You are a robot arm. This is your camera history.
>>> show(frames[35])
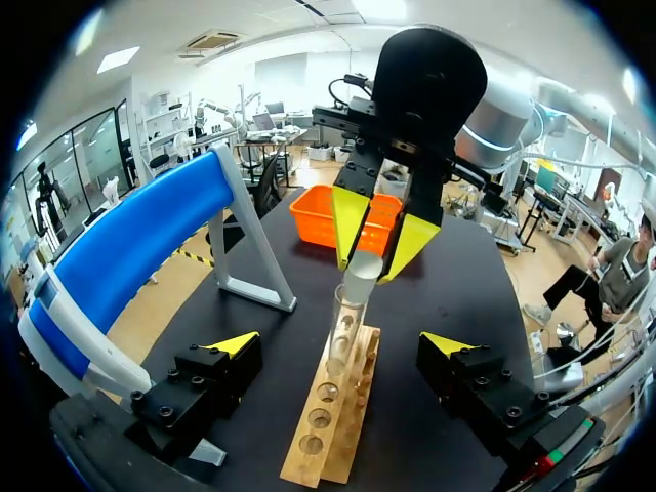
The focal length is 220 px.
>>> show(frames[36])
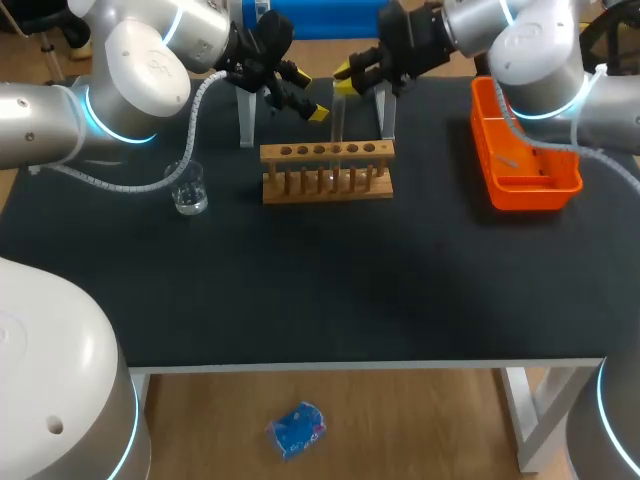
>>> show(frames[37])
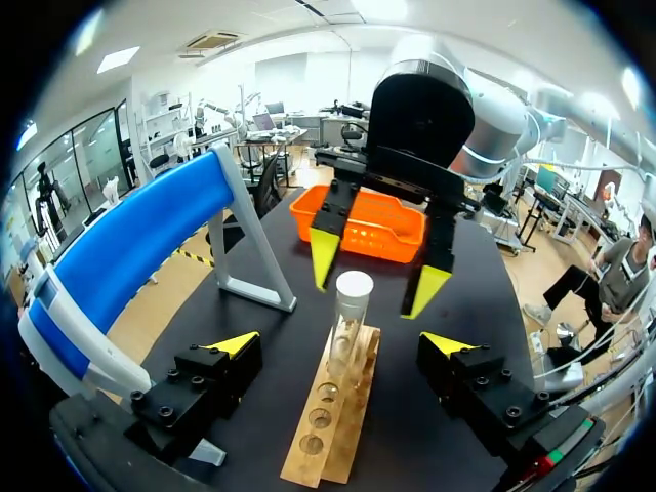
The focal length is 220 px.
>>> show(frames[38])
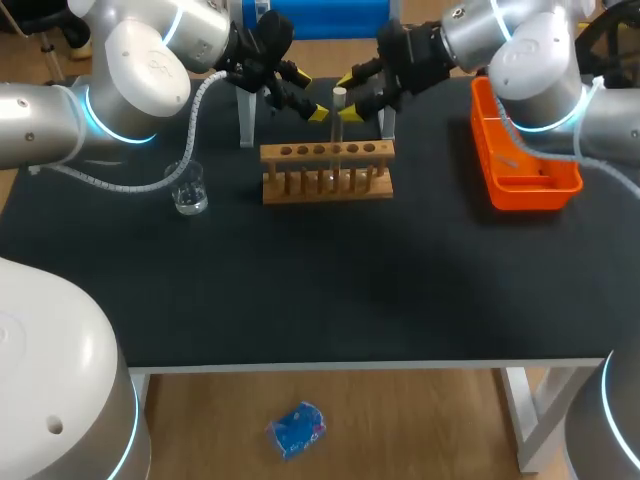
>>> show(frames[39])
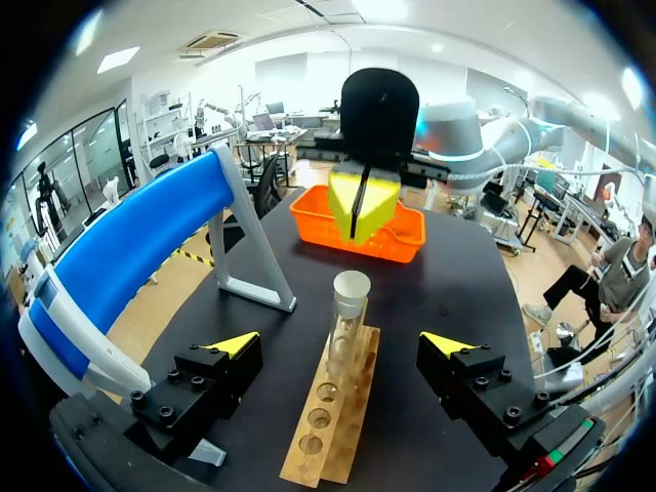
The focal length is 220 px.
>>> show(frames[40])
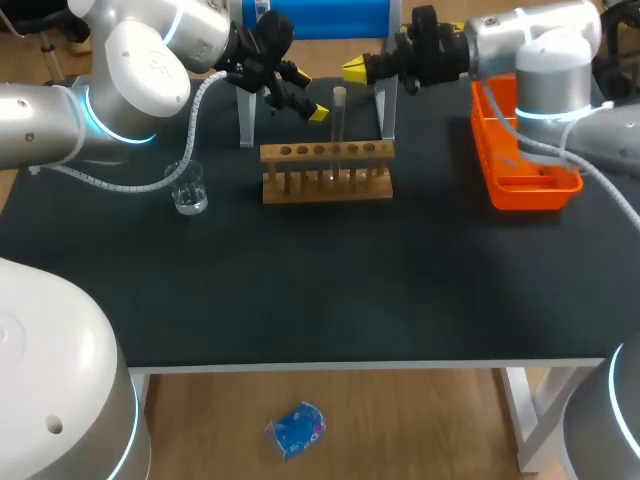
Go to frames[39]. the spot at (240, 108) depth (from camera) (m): 2.317
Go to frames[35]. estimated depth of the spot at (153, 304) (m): 1.174
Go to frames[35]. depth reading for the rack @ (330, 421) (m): 0.162
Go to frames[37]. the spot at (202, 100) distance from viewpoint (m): 1.641
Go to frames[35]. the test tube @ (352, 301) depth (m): 0.121
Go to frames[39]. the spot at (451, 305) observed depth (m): 0.375
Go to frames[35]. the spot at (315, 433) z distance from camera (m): 0.153
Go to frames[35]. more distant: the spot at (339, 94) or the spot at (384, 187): spot at (339, 94)
